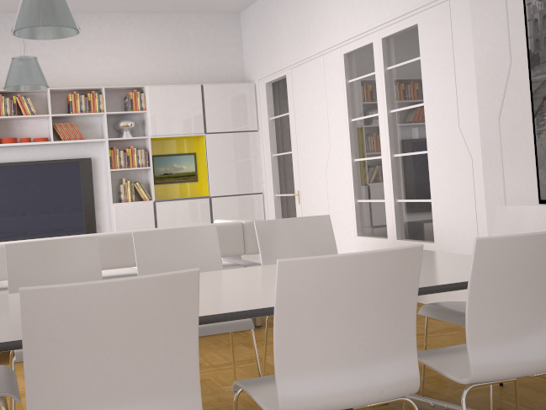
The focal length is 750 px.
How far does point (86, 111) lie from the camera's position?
9130 millimetres

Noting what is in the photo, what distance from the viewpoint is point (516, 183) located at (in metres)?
5.06

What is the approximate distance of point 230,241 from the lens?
5765 millimetres

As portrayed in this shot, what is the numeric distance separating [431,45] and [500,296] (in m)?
4.04

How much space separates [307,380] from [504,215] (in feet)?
6.71

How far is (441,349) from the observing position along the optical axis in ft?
9.27

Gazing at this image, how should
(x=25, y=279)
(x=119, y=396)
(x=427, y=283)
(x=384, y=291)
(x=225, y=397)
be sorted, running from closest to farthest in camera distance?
(x=119, y=396)
(x=384, y=291)
(x=427, y=283)
(x=25, y=279)
(x=225, y=397)

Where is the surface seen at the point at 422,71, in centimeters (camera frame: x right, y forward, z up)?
(124, 625, 111)

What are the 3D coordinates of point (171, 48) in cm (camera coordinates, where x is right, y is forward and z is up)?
(-136, 987, 210)

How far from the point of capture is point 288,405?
220 cm

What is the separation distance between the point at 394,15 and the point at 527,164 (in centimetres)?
219

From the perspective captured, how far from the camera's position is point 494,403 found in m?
3.70

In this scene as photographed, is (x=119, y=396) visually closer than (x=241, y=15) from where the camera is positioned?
Yes

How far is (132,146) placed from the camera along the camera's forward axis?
9.39m

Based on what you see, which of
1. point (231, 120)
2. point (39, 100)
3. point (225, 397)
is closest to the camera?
point (225, 397)

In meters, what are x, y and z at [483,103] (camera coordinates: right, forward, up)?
(1.47, 5.30, 0.72)

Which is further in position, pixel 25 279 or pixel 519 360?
pixel 25 279

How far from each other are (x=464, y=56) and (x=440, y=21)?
43cm

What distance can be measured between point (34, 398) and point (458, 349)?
157 cm

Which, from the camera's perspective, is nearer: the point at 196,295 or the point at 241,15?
the point at 196,295

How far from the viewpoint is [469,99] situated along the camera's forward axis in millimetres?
5714

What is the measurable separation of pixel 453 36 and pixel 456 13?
0.59 ft

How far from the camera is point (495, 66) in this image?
5.15 metres
